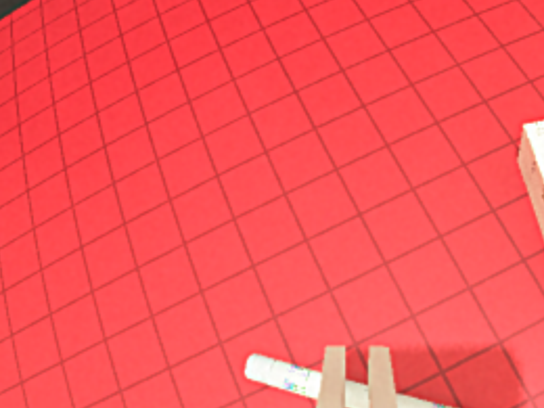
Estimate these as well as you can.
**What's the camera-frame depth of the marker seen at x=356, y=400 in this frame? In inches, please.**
9.5 in

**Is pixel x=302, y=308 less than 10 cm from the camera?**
no

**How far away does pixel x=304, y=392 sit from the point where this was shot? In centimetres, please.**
25.2 cm

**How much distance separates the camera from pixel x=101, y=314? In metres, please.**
0.307 m

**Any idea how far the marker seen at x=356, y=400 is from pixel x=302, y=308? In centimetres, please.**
5.4 cm

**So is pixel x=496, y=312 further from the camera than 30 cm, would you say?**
no

